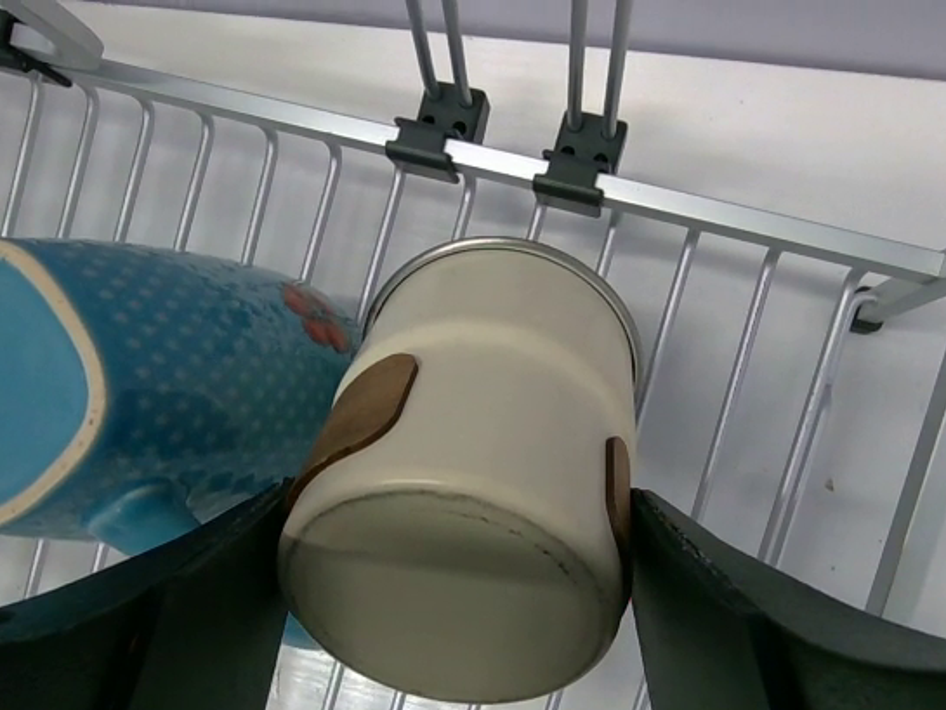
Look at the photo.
<question>Jaw opening for the cream-and-brown cup seen at (493,434) (inches)?</question>
<answer>About 2 inches.</answer>
<question>Can you estimate how long the cream-and-brown cup seen at (493,434) is (inches)?</question>
<answer>About 4 inches.</answer>
<question>I'm wondering how far the light-blue mug seen at (146,400) is from the cream-and-brown cup seen at (493,434). Measure in inches.</question>
<answer>About 3 inches.</answer>
